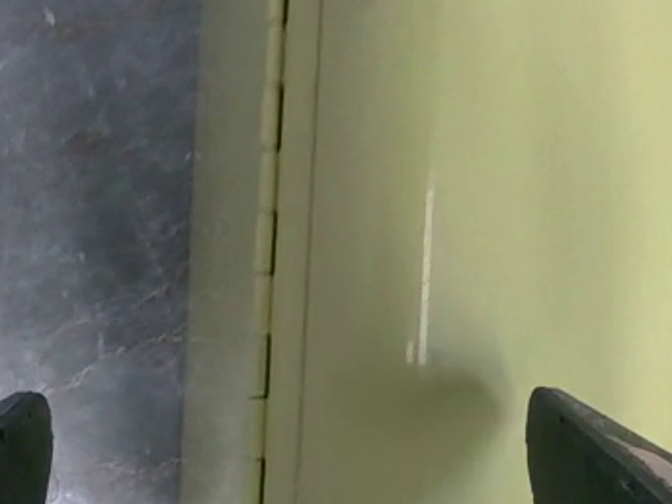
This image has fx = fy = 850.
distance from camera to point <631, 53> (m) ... 0.168
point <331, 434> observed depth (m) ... 0.152
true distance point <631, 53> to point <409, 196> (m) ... 0.055
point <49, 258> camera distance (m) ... 0.323
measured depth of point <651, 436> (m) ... 0.171
